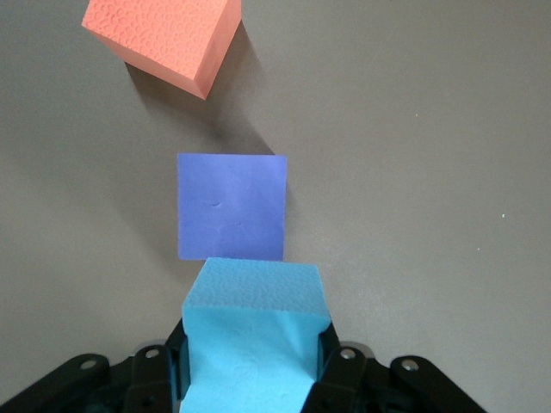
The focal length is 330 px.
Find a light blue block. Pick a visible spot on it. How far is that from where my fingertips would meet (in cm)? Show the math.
Where the fingertips would meet: pixel (257, 336), depth ~ 16.4 cm
Light blue block: pixel (256, 314), depth ~ 12.8 cm
Forward = object depth - fingertip depth = 12.8 - 16.4 = -3.6 cm
Right of the fingertips ~ 0.2 cm
Down from the fingertips ~ -2.2 cm
Total distance = sqrt(forward**2 + right**2 + down**2) = sqrt((-3.6)**2 + 0.2**2 + (-2.2)**2) = 4.2 cm
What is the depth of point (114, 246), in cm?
24.2
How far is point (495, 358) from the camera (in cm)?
28.9
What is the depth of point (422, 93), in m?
0.247
